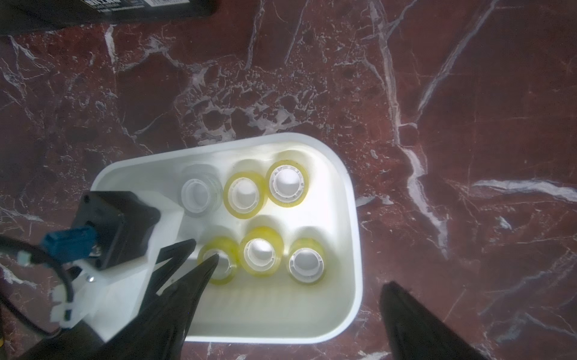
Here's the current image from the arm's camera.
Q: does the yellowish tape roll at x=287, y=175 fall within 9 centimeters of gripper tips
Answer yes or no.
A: no
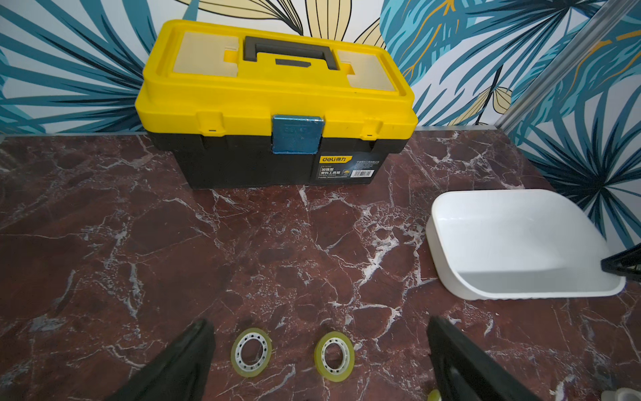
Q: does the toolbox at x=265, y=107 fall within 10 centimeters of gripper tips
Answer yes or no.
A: no
